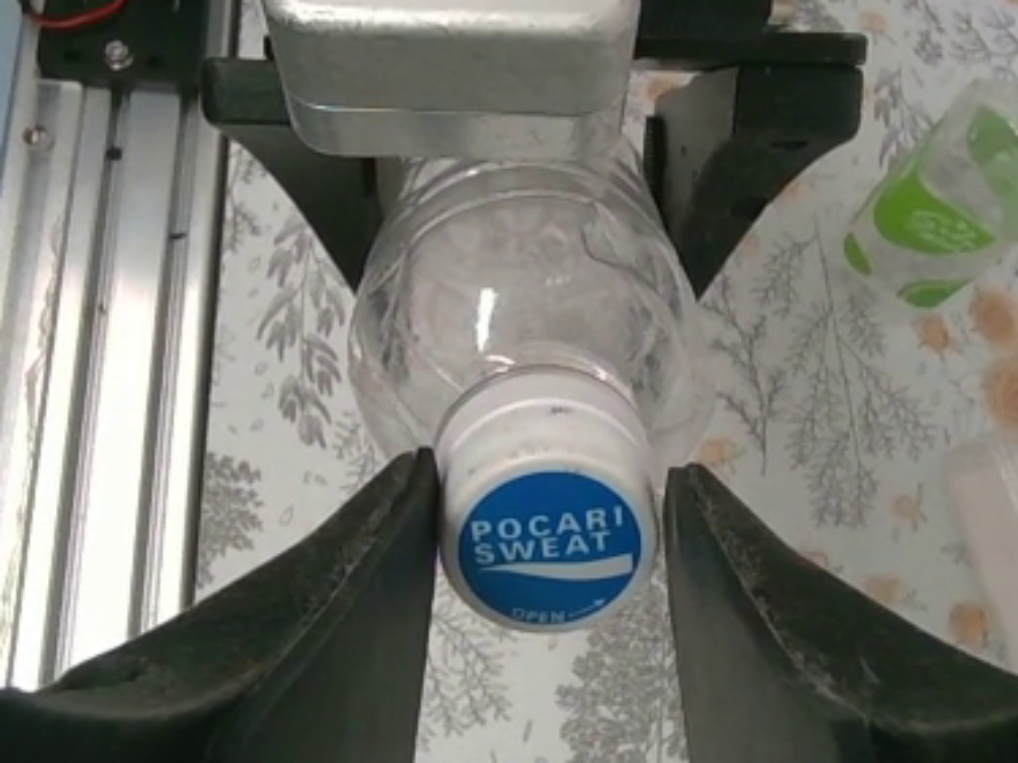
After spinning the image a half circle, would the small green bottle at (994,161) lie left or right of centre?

left

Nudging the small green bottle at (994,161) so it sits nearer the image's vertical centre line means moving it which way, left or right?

left

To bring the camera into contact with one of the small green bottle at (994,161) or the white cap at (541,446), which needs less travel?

the white cap

